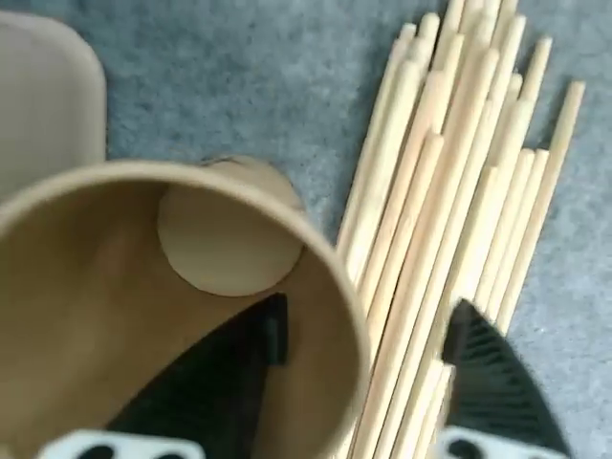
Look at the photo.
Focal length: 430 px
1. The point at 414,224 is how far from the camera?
roughly 14.8cm
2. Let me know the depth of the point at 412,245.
roughly 15.3cm
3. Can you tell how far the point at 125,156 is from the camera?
roughly 14.7cm
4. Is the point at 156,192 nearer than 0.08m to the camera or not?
nope
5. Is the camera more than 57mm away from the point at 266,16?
yep
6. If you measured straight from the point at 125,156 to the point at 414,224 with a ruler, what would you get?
roughly 10.1cm
